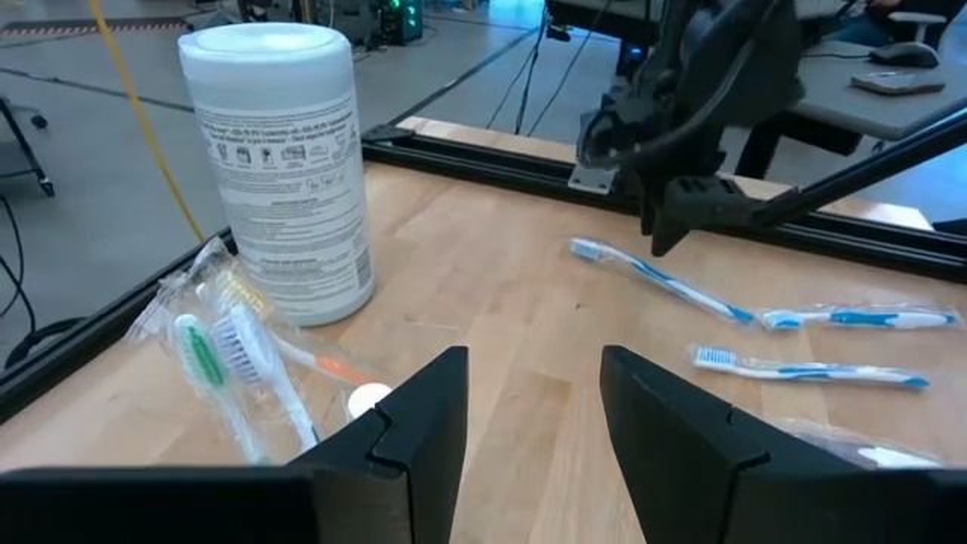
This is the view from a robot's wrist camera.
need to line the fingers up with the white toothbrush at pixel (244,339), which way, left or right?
left
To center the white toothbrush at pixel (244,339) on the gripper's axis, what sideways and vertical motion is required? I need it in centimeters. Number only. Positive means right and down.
[-9.6, 2.4]
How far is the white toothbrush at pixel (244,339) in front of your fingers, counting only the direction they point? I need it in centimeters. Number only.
5.7
